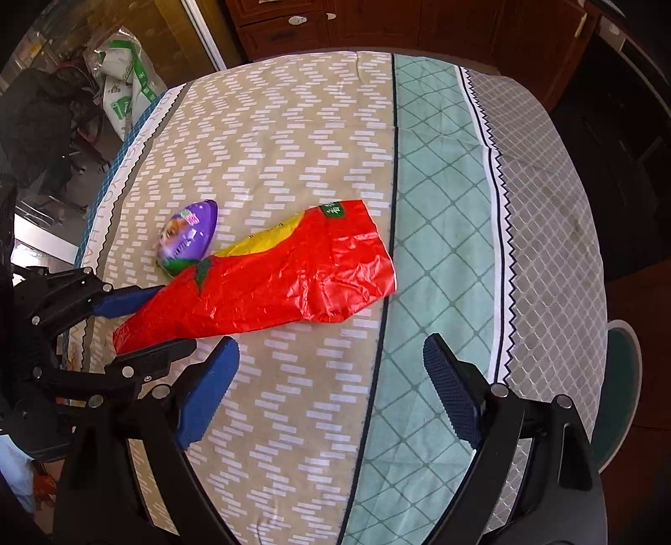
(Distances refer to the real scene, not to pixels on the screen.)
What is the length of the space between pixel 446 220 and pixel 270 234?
119 mm

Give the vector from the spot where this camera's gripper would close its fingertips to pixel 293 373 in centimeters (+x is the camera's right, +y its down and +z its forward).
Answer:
(-2.5, 2.9, 2.3)

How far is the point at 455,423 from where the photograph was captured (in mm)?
72

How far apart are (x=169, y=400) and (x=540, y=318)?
0.714ft

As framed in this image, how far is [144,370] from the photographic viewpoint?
10.3cm

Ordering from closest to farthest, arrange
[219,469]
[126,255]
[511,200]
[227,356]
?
[227,356] → [219,469] → [511,200] → [126,255]

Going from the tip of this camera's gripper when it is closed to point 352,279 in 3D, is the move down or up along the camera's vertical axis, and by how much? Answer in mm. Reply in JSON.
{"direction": "up", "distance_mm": 32}

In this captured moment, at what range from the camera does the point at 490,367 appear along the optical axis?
0.453 ft

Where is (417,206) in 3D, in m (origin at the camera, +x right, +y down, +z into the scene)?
(0.061, -0.045, 0.172)

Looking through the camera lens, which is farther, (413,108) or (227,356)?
(413,108)

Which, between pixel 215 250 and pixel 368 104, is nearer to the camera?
pixel 215 250

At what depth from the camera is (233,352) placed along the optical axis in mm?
105

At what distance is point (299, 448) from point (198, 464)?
88mm

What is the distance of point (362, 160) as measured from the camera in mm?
187

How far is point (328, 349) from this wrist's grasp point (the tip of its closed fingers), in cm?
2.8

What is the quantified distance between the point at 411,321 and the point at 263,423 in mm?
117

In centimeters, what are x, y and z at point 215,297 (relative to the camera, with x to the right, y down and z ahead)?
(-5.9, 1.4, 12.2)

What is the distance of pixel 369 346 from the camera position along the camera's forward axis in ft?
0.50

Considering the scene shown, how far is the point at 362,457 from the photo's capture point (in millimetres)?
132

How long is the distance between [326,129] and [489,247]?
16.3 centimetres

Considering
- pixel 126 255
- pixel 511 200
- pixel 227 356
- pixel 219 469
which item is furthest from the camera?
pixel 126 255

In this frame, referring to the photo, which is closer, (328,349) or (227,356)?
(227,356)

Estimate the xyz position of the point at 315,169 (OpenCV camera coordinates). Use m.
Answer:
(-0.012, -0.078, 0.189)

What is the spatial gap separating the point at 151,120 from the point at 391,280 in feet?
1.26

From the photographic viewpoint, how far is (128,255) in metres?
0.19

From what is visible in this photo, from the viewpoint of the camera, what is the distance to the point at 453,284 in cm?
15.6

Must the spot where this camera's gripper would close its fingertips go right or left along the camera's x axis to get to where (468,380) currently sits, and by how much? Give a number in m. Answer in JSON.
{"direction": "right", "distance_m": 0.046}
